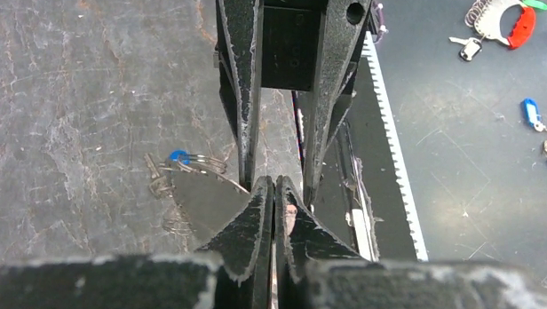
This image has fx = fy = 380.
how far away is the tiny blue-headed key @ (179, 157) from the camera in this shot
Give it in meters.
around 0.429 meters

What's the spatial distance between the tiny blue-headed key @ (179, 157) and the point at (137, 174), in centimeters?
around 4.8 centimeters

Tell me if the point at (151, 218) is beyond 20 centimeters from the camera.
yes

